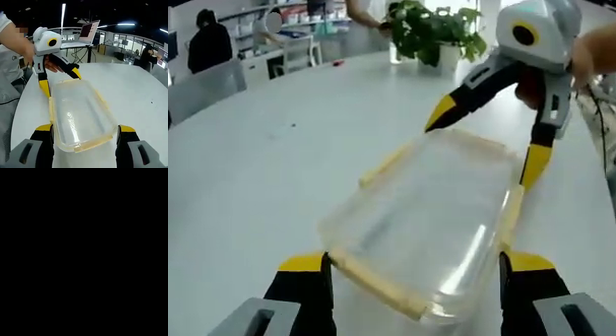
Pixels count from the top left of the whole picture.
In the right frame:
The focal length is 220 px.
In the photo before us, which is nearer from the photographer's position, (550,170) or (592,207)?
(592,207)

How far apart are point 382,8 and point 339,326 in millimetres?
1667

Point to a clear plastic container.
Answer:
(421,217)

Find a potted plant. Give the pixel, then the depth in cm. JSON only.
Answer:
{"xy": [431, 30], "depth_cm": 58.3}

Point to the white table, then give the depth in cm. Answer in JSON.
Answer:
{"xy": [238, 172], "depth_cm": 28.4}

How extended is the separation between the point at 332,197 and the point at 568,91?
0.28 meters

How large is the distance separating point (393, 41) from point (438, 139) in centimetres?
55.4

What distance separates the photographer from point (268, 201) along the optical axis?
9.46 inches

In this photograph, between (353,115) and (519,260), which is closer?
(519,260)

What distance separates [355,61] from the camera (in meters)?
0.98

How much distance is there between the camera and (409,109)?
0.45m

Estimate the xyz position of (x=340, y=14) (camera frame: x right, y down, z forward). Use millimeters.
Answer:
(-1195, -3167, 3598)

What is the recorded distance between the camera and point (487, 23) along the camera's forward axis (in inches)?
155.61

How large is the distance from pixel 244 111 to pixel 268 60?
220.4 cm

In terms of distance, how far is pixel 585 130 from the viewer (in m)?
0.38

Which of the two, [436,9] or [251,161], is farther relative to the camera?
[436,9]

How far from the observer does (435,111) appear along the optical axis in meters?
0.23

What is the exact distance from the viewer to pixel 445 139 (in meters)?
0.22

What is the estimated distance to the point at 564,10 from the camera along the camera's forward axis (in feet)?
0.33

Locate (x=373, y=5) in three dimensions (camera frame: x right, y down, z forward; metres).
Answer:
(-0.160, -1.106, 1.171)
